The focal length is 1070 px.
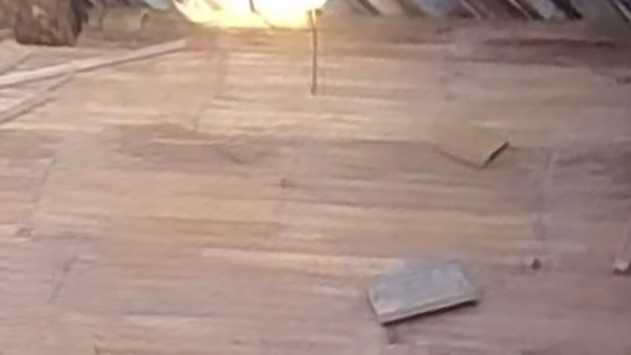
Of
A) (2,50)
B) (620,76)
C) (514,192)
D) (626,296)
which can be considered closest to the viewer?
(626,296)

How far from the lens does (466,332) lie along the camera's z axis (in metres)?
1.318

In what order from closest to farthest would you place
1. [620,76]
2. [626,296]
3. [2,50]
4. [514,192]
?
[626,296], [514,192], [620,76], [2,50]

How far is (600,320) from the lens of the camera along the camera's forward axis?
4.279 ft

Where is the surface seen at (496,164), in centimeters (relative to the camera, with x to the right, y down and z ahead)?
(26.6, -2.0, 156.5)

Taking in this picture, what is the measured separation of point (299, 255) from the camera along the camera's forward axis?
145.4 centimetres

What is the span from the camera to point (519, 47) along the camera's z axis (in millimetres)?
1790

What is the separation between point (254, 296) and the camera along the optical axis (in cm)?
140.8

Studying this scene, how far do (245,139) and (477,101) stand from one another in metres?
0.368

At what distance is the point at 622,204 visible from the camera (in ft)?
4.785

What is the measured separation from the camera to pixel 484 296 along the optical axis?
1.366 m

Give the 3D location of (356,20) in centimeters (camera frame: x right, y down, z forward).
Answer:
(7.2, -27.8, 190.0)

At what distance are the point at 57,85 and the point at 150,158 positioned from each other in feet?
0.912

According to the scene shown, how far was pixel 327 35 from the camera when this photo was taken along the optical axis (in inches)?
73.64

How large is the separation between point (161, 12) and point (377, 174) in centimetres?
62.2

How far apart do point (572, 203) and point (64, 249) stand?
0.718m

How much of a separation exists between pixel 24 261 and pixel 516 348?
2.286 feet

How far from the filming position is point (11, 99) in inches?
71.22

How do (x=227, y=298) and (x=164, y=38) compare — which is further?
(x=164, y=38)

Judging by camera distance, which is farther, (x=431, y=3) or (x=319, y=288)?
(x=431, y=3)

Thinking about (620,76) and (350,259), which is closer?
(350,259)

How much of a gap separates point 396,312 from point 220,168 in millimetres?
413

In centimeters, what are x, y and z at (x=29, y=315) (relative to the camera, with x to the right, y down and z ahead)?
(-38.2, 18.4, 142.1)
